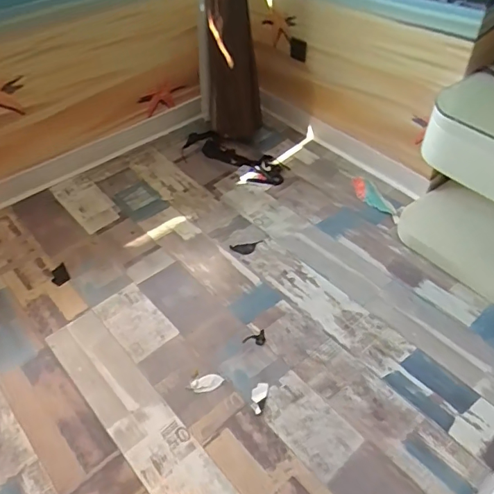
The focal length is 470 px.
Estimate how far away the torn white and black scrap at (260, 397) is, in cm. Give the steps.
Edge pixels: (261, 382), (256, 415)
Physical size ≈ 9.2 cm
Size in the image = √((261 - 256)² + (415 - 382)²) = 33 px
Distance from the camera = focal length × physical size / size in the image = 470 × 9.2 / 33 = 131.0 cm
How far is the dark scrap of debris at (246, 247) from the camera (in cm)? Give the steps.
Edge pixels: (229, 247), (262, 241)
Physical size ≈ 12.4 cm
Size in the image = √((262 - 229)² + (247 - 241)²) = 34 px
Distance from the camera = focal length × physical size / size in the image = 470 × 12.4 / 34 = 171.4 cm
